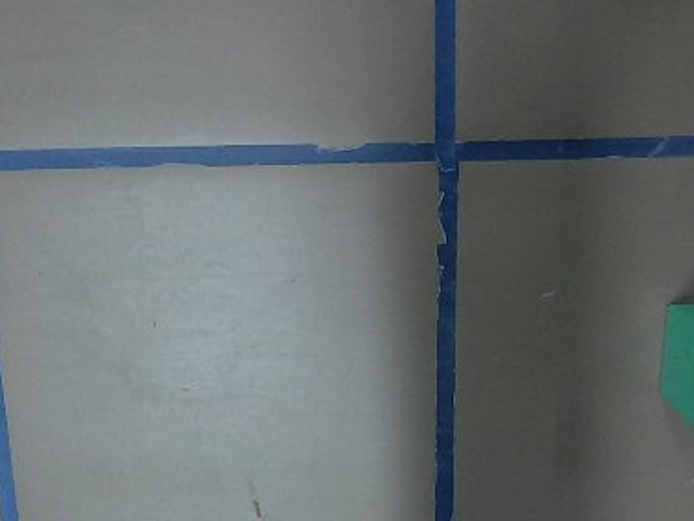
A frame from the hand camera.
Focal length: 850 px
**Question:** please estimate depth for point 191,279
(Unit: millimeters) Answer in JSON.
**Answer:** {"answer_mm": 437}

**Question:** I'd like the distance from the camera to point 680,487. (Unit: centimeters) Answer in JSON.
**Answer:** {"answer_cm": 46.1}

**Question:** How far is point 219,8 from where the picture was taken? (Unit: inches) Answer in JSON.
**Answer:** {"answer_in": 16.0}

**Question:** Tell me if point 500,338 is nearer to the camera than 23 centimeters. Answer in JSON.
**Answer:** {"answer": false}

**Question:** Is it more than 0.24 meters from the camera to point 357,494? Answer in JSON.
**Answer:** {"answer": true}

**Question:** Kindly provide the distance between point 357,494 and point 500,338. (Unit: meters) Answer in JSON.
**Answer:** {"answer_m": 0.117}

